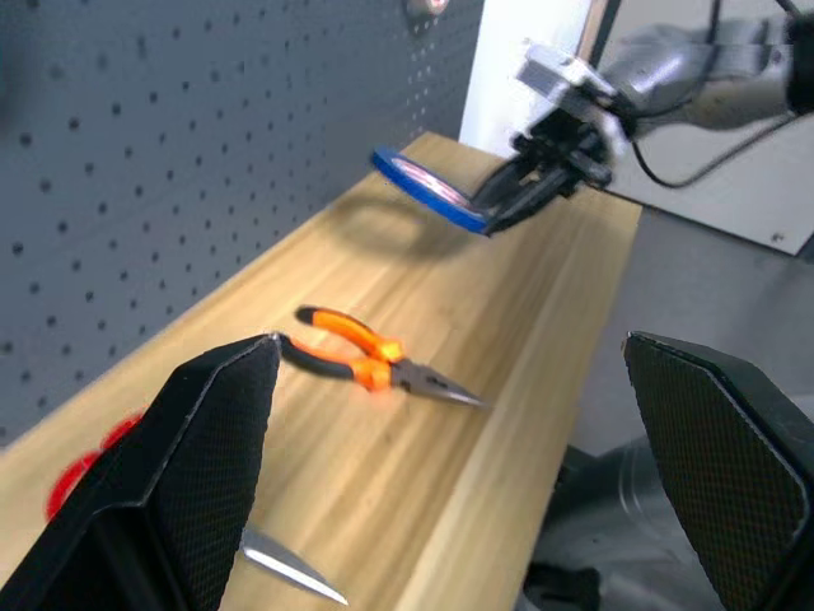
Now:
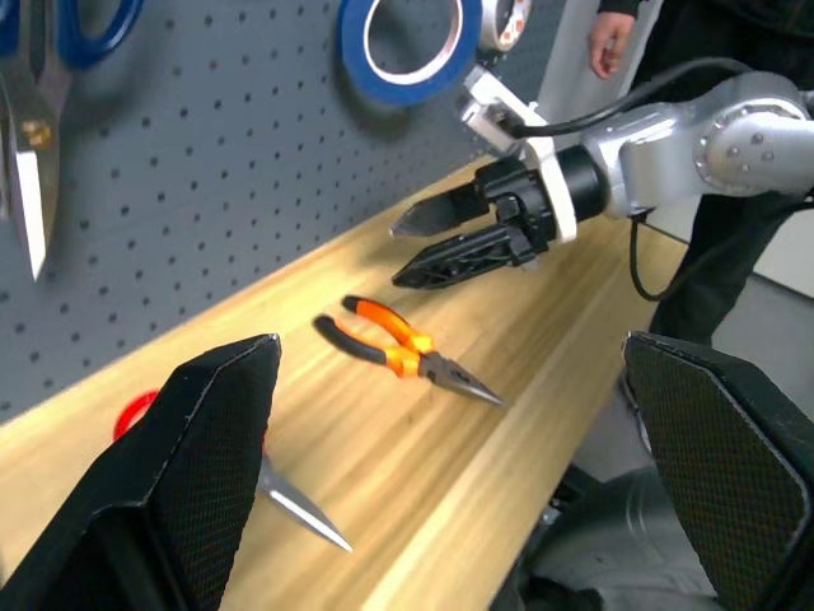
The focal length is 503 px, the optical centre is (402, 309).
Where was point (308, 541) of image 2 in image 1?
[296, 598]
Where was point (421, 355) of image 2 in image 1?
[391, 364]
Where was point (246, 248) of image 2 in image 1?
[178, 270]
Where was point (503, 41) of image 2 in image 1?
[434, 3]
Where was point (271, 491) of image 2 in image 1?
[248, 551]
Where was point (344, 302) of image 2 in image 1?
[298, 315]
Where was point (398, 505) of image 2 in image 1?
[390, 539]
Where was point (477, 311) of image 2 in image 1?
[443, 304]
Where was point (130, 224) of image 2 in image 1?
[29, 265]
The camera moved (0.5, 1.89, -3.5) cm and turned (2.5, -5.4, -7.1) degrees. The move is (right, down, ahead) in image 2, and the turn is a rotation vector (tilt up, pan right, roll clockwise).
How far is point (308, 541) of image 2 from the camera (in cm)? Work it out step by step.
Same point in image 1: (296, 598)
Lens distortion: small
Corrected for the turn = (296, 598) rotated by (-2.5, 5.4, 7.1) degrees = (306, 609)
Disparity in y = 609 - 541 = 68 px
Pixels from centre = 609 - 309 = 300 px
Depth = (focal length * move down - pixels from centre * move ahead) / disparity = (503 * 1.89 - 300 * (-3.5)) / 68 = (950.67 - (-1050)) / 68 = 2000.67 / 68 = 29.4 cm
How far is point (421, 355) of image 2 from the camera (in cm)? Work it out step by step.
Same point in image 1: (391, 364)
Lens distortion: small
Corrected for the turn = (391, 364) rotated by (-2.5, 5.4, 7.1) degrees = (430, 388)
Disparity in y = 388 - 355 = 33 px
Pixels from centre = 388 - 309 = 79 px
Depth = (focal length * move down - pixels from centre * move ahead) / disparity = (503 * 1.89 - 79 * (-3.5)) / 33 = (950.67 - (-276.5)) / 33 = 1227.17 / 33 = 37.2 cm
